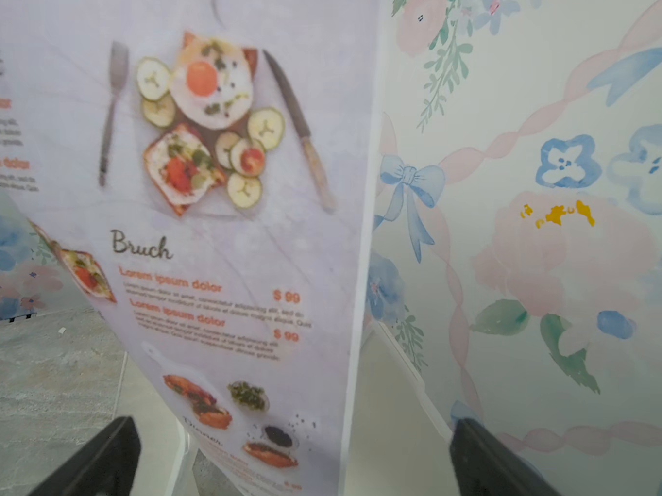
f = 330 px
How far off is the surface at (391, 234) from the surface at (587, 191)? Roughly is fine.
Best guess: 306 mm.
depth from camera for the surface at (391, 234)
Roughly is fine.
638 mm or so.
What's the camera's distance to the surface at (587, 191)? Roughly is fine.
I'd estimate 383 mm.
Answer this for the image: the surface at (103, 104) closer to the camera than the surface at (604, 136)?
yes
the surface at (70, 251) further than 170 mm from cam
no
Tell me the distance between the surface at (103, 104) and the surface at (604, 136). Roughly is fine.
It comes to 449 mm.
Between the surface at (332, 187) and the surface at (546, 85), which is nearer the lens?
Going with the surface at (332, 187).
